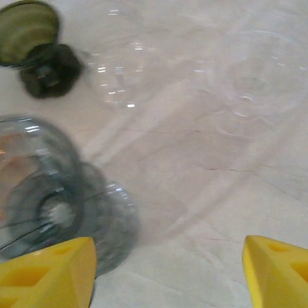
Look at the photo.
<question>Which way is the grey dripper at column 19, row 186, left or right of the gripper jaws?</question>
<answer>left</answer>
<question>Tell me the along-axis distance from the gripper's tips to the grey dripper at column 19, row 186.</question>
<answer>3.5 in</answer>
